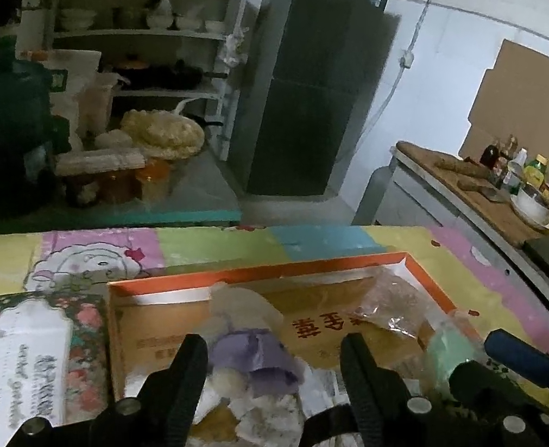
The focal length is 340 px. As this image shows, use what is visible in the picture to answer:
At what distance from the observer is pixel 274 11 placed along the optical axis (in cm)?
159.1

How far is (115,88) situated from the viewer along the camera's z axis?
1.130m

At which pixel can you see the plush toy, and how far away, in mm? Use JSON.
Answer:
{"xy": [250, 353], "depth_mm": 175}

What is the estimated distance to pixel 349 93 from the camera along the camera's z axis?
1.906 metres

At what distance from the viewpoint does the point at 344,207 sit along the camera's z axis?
7.502 ft

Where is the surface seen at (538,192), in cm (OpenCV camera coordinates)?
(90.4, -13.0, 87.5)

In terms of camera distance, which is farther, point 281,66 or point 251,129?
point 251,129

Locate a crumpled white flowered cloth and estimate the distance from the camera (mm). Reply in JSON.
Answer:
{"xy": [236, 446], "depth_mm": 156}

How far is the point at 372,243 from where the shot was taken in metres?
0.405

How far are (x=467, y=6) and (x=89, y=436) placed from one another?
1.987 metres

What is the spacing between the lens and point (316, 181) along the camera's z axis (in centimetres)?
226.1

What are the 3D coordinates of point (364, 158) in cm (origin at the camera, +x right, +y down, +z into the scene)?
(59.1, -43.7, 213.2)

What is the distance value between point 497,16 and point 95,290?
184.6 cm

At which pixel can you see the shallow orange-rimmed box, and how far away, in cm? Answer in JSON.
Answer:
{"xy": [258, 274], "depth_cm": 27.1}

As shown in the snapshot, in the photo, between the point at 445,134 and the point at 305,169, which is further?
the point at 305,169

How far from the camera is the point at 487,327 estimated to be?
313 millimetres

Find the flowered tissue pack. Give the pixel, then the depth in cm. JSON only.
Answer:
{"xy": [24, 397], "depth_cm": 10.8}

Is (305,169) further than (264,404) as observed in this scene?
Yes

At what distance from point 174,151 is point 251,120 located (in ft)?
2.955

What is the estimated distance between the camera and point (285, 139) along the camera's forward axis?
75.94 inches

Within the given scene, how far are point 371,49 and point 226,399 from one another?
2.025 meters
